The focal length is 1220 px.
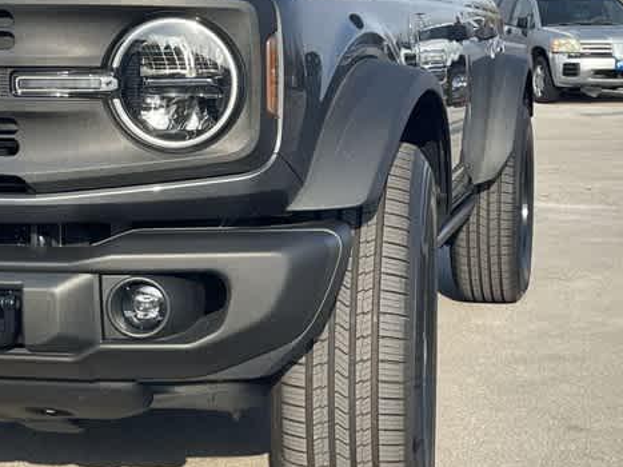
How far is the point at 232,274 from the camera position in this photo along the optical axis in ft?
7.10

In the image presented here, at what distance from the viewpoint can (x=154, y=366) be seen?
224cm

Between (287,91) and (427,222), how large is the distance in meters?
0.62

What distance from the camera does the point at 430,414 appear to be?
9.36 ft

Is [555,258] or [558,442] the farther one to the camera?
[555,258]

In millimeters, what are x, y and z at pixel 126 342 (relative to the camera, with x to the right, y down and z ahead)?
(-335, 197, 2213)

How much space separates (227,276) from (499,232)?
271 centimetres

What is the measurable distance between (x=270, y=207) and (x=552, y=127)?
1084 centimetres

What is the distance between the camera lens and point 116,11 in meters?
2.12

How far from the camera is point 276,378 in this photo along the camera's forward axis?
2.52 metres

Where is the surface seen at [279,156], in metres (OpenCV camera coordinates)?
(-0.06, -0.14, 2.20)

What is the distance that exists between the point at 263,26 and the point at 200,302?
0.52 m

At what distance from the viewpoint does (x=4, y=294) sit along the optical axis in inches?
85.6

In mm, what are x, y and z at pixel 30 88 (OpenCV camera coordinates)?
(-494, -254, 2152)

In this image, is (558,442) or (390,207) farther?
(558,442)

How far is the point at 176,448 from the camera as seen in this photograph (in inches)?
133

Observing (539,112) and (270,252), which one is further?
(539,112)

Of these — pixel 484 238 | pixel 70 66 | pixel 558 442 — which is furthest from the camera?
pixel 484 238

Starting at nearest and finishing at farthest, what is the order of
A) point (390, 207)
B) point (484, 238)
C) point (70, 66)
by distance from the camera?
point (70, 66), point (390, 207), point (484, 238)

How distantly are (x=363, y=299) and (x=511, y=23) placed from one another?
378cm

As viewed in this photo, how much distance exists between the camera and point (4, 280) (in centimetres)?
216

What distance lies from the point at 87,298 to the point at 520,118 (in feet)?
9.68

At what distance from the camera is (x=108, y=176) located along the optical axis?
217cm
